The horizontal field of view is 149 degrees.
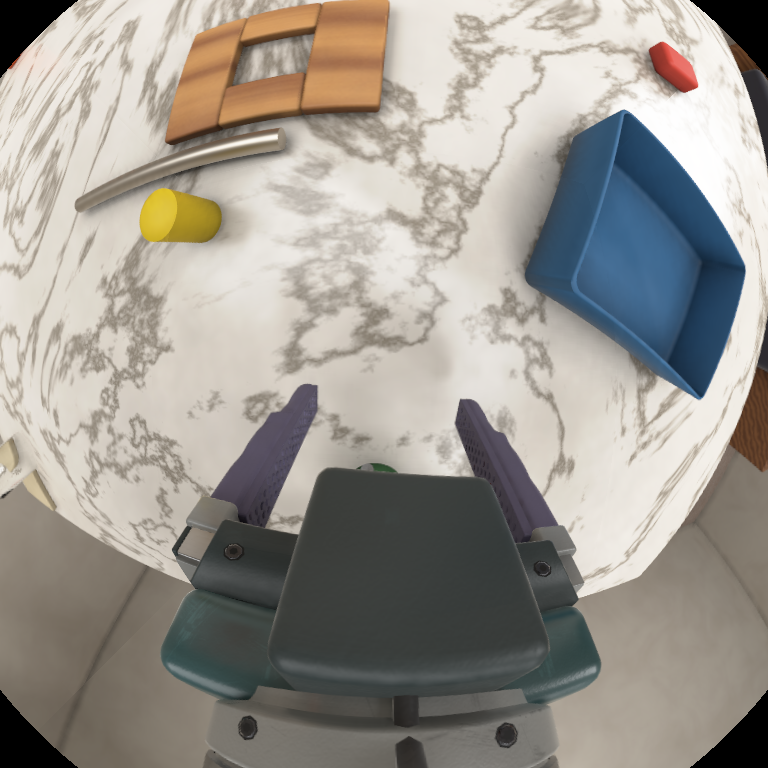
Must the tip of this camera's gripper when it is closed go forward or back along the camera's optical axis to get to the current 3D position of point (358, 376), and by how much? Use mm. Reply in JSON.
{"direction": "forward", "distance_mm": 33}

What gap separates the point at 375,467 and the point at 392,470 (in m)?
0.014

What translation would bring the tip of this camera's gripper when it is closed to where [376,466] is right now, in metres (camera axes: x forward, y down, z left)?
(0.056, 0.052, 0.008)

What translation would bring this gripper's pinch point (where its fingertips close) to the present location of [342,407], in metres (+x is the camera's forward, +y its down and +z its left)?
(0.042, 0.005, 0.032)

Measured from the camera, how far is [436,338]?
0.622ft

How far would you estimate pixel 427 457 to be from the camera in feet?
0.740

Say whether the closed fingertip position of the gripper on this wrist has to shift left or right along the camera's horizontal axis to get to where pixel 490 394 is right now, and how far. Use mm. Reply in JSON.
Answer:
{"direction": "right", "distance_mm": 74}

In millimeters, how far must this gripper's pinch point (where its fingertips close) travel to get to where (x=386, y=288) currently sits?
72

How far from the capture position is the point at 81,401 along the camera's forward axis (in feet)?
0.718

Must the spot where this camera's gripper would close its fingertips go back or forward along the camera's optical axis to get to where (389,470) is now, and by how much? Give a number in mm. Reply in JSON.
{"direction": "forward", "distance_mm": 56}

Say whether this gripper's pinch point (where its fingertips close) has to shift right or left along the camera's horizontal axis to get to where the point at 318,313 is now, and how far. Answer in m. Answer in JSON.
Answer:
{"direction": "left", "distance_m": 0.045}

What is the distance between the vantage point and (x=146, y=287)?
0.175m

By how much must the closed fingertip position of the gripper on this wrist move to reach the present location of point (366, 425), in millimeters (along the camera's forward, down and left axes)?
(47, 18, 15)

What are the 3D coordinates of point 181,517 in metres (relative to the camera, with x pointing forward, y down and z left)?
(0.274, 0.162, 0.245)

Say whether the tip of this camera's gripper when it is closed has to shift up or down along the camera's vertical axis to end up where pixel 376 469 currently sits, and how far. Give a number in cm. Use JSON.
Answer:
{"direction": "down", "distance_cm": 5.4}

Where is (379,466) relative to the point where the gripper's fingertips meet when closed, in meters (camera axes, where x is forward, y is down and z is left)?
(0.057, 0.052, 0.006)

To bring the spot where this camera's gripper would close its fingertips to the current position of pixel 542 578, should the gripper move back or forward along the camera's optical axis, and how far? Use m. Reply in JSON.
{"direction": "back", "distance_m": 0.120}

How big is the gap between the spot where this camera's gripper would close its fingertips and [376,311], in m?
0.060
